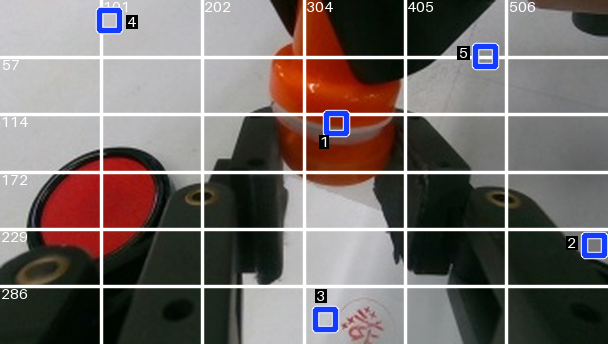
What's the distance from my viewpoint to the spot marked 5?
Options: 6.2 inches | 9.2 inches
9.2 inches

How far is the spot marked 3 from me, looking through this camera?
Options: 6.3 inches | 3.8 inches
6.3 inches

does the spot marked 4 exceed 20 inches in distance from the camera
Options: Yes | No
No

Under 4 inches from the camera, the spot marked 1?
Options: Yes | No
Yes

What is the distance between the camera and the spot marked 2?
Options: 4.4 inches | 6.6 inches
6.6 inches

